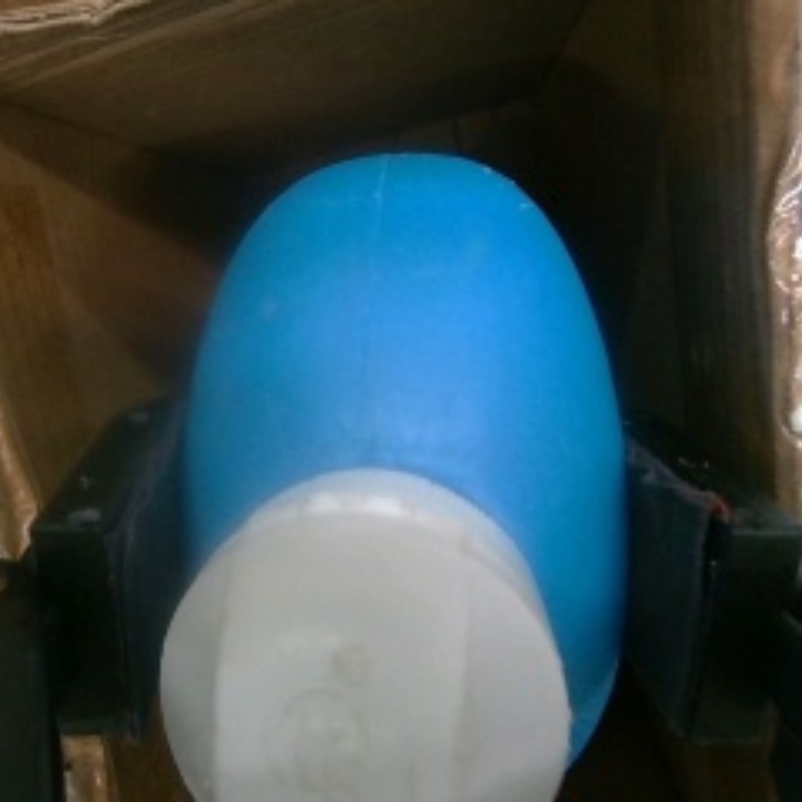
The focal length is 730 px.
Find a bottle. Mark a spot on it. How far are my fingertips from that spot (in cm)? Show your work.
Where the fingertips would meet: at (373, 449), depth ~ 11.4 cm
Bottle: at (392, 646), depth ~ 6.0 cm
Forward = object depth - fingertip depth = 6.0 - 11.4 = -5.4 cm
Right of the fingertips ~ -0.3 cm
Down from the fingertips ~ 1.3 cm
Straight-line distance = sqrt(forward**2 + right**2 + down**2) = sqrt((-5.4)**2 + (-0.3)**2 + 1.3**2) = 5.6 cm
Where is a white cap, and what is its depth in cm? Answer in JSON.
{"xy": [365, 683], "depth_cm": 6.0}
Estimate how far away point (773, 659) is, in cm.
7.1
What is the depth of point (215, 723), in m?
0.06
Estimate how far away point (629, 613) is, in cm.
8.6
